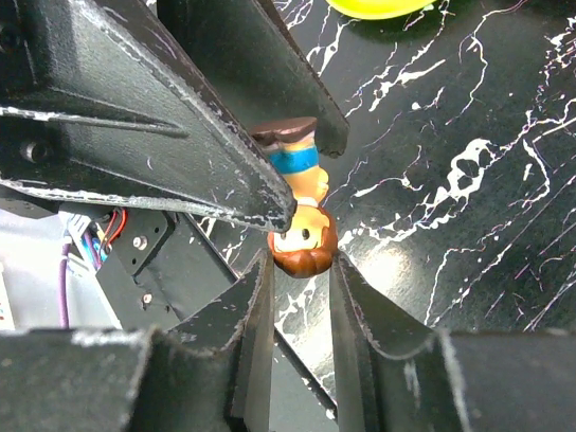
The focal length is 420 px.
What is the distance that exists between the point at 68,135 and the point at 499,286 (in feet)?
0.784

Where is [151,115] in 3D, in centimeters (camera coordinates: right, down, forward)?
(-3.3, -2.5, 10.3)

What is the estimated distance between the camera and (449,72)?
290 millimetres

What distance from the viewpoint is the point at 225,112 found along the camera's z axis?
0.329 ft

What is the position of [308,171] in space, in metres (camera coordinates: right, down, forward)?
(0.006, -0.013, 0.122)

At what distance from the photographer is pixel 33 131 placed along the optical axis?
0.114 metres

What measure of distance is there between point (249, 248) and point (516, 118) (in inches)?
8.77

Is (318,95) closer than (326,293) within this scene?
No

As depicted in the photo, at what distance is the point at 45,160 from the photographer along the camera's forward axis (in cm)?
12.0

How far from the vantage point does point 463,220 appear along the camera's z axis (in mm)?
265

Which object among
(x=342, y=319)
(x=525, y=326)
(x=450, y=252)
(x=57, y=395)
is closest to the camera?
(x=57, y=395)

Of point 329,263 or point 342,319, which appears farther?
point 329,263

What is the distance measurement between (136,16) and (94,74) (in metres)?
0.020

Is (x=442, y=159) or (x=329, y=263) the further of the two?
(x=442, y=159)

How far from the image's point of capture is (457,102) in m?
0.282

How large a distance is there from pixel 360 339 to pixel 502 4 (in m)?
0.300

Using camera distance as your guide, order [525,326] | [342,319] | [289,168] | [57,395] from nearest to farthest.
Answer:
[57,395] → [342,319] → [289,168] → [525,326]

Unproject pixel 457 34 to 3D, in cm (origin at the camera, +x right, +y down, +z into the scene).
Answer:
(12.4, -13.3, 29.2)

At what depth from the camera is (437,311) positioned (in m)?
0.263

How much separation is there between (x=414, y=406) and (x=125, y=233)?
43.6 centimetres

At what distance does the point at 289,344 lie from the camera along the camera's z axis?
1.032 ft

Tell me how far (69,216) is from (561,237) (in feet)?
1.641

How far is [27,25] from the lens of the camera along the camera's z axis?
0.330 ft
